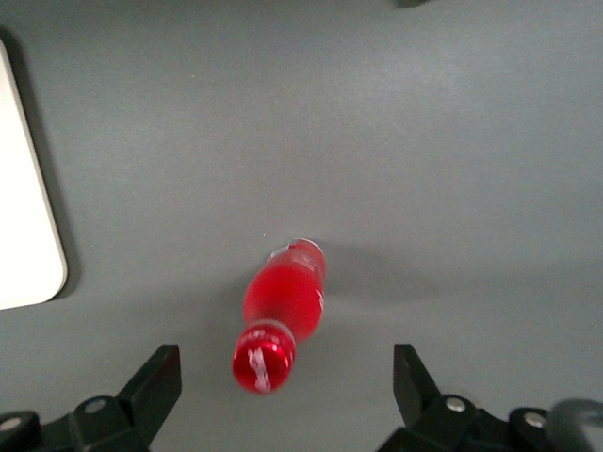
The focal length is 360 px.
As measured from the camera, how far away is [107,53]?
313 mm

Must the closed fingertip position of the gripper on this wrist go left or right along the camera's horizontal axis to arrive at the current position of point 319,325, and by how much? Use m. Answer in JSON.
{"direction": "right", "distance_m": 0.023}

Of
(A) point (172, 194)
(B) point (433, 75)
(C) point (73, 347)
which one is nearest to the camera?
(B) point (433, 75)

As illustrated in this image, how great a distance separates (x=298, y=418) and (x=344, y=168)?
0.242 meters

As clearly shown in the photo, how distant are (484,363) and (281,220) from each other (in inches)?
9.06

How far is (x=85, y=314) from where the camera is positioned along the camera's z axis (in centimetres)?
34.3

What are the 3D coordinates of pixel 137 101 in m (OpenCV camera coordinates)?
(-0.148, -0.110, 0.317)

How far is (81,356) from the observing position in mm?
349

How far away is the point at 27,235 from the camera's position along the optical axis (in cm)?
33.2

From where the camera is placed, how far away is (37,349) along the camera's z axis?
1.148ft

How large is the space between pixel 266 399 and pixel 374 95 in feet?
0.974

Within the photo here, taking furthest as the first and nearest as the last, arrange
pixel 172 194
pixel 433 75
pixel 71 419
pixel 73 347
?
pixel 73 347
pixel 172 194
pixel 433 75
pixel 71 419

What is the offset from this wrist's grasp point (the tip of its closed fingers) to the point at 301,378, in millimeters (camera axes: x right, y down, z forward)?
(6, 90, 188)

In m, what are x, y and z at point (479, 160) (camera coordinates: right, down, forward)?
(0.150, -0.057, 0.312)

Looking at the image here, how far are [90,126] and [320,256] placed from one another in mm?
235

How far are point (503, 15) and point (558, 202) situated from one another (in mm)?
165

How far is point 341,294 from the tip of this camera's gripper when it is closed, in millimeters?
181

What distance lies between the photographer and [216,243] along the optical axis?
1.082ft

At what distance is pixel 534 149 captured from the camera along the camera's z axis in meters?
0.309

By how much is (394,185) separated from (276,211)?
0.106 metres

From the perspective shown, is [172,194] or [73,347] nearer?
[172,194]

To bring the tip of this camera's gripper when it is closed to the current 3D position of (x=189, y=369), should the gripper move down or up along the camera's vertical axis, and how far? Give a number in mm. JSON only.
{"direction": "down", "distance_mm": 84}

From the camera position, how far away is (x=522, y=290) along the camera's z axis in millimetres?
324

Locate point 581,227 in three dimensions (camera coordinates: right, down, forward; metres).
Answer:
(0.242, 0.001, 0.315)

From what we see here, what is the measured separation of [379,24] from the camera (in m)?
0.302

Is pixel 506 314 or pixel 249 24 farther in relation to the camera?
pixel 506 314

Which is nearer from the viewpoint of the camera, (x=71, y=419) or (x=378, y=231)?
(x=71, y=419)
